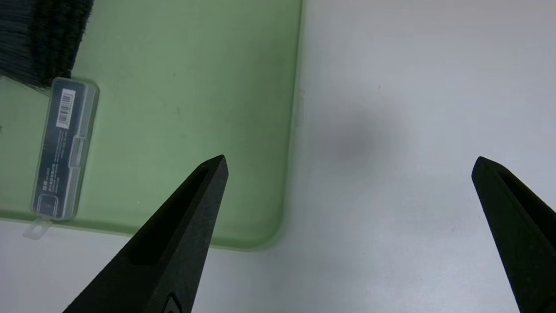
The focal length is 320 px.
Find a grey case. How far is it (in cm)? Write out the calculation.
Position in the image: (62, 149)
Edges: (52, 220), (77, 79)
Apparent span = √((77 − 52)² + (220 − 79)²) = 143 px
Actual span ≈ 12.7 cm
Distance = focal length × actual span ÷ apparent span = 320 × 12.7 ÷ 143 = 28.4 cm
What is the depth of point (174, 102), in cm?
28.9
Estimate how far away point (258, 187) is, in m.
0.28
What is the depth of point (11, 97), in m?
0.31
